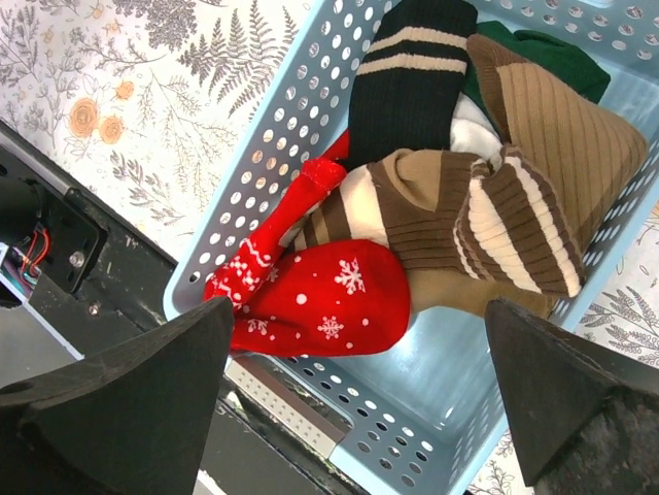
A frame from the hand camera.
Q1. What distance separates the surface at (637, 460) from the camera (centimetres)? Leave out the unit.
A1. 6.4

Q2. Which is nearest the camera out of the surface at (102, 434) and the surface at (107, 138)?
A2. surface at (102, 434)

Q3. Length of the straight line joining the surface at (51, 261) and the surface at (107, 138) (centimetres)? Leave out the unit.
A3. 12.9

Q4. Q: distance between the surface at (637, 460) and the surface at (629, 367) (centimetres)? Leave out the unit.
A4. 2.3

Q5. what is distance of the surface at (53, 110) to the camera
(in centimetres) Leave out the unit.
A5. 47.0

